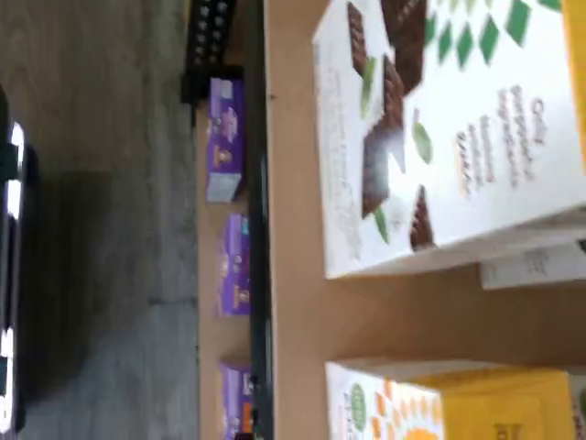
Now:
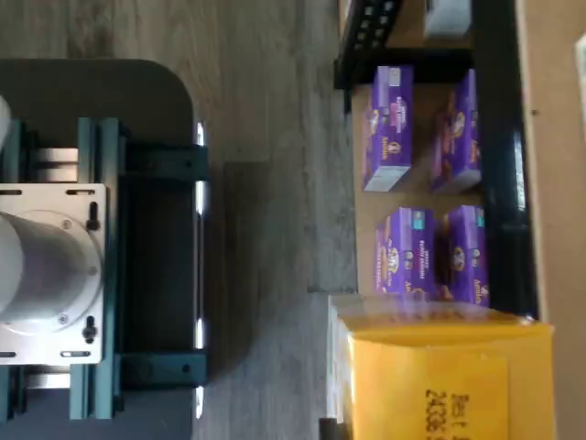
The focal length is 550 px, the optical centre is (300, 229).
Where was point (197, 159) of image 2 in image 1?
[8, 158]
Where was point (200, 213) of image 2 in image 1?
[16, 216]
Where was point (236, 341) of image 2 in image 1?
[68, 358]
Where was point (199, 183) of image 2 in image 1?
[9, 183]
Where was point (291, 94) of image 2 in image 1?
[136, 105]
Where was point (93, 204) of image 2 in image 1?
out of view
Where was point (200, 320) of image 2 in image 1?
[10, 330]
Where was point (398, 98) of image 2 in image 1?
[230, 109]
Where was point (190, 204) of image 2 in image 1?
[1, 206]
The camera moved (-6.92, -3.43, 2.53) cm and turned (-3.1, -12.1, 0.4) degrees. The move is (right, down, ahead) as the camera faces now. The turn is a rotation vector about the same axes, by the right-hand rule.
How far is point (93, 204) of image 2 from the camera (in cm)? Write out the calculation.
Same point in image 1: out of view, so can't triangulate
Estimated depth ≈ 59.7 cm
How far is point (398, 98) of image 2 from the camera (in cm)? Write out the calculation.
Same point in image 1: (230, 109)
Lens distortion: small
Corrected for the turn = (230, 109) rotated by (3.1, 12.1, -0.4) degrees = (346, 78)
Disparity in x = 346 - 398 = -52 px
Pixels from centre = 346 - 300 = 46 px
Depth = (focal length · move right - pixels from centre · move ahead) / disparity = (550 · (-6.92) - 46 · 2.53) / (-52) = (-3806 - 116.38) / (-52) = -3922.38 / (-52) = 75.4 cm
